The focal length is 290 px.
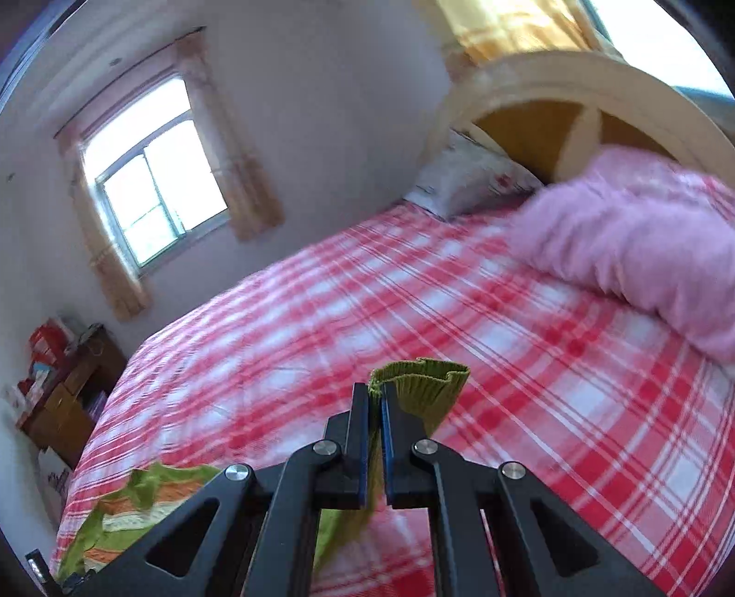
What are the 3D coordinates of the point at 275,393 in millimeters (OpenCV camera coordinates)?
(-169, 171, 480)

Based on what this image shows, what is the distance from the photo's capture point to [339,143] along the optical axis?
1.877m

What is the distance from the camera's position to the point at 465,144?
3.516ft

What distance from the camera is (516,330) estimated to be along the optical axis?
399 mm

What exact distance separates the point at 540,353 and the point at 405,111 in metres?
1.713

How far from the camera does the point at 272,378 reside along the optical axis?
1.715ft

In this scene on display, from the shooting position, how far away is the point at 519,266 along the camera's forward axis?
541 millimetres

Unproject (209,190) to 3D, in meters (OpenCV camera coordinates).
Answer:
(-1.194, -0.833, 1.814)

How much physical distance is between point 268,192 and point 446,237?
4.826 feet

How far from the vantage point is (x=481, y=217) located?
83.6 cm

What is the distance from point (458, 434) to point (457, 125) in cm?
129.5

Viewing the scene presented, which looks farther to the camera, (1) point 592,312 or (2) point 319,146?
(2) point 319,146

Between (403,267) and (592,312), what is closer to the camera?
(592,312)

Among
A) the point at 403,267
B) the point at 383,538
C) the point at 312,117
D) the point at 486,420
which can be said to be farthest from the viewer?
the point at 312,117

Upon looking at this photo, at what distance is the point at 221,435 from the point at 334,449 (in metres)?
0.474

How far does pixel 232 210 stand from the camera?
1.791m

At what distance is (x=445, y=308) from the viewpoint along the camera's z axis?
518 millimetres
